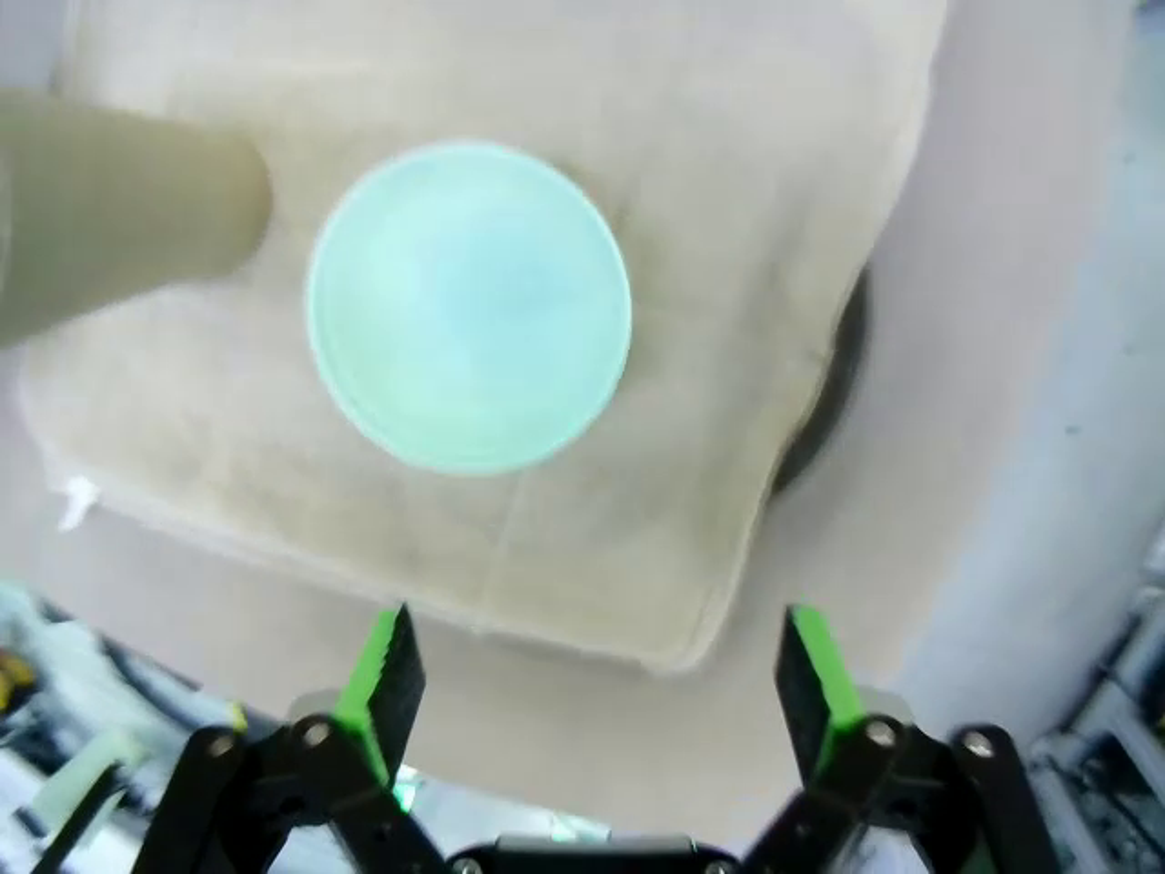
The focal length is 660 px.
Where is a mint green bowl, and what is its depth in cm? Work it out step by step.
Position in the image: (470, 295)
Edge pixels: (423, 150), (514, 469)
Span in the image = √((514 - 423)² + (469 - 150)²) = 332 px
Actual span ≈ 11.9 cm
Distance from the camera = focal length · actual span / span in the image = 660 · 11.9 / 332 = 23.7 cm
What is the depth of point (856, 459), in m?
0.281
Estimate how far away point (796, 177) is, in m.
0.232
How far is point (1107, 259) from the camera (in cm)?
100.6
